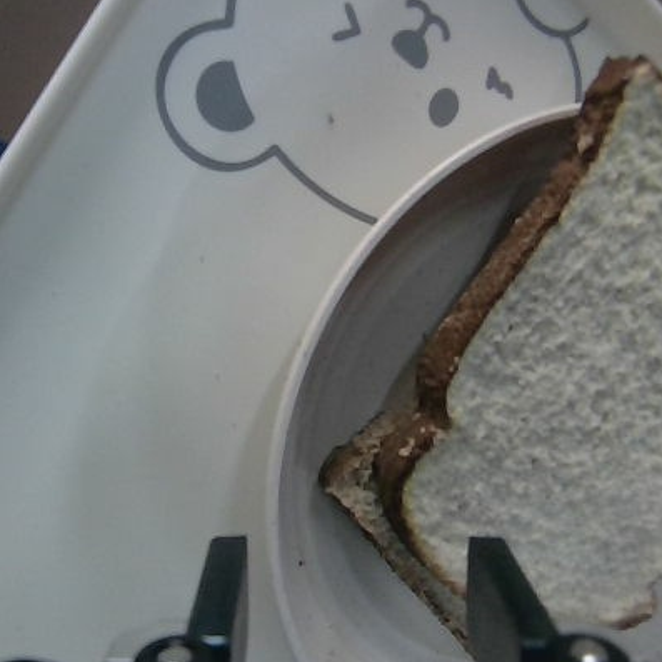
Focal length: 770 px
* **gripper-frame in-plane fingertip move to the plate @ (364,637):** right 0.3 inches, down 1.8 inches
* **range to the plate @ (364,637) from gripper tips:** 3.0 inches
